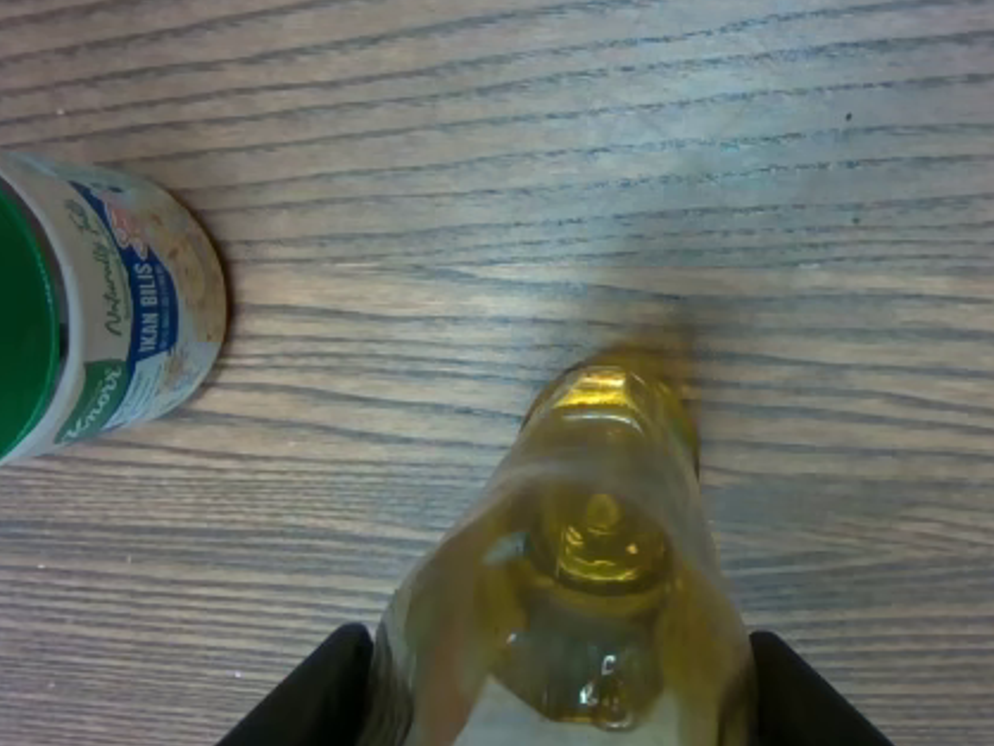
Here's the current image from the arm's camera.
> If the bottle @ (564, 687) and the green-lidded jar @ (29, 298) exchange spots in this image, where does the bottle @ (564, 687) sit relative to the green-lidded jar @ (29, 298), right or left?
Left
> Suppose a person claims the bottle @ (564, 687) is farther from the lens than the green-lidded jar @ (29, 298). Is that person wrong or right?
Wrong
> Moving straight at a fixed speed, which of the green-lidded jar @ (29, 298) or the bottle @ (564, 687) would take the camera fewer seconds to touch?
The bottle
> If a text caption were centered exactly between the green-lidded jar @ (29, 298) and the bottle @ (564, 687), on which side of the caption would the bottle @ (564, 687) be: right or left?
Right
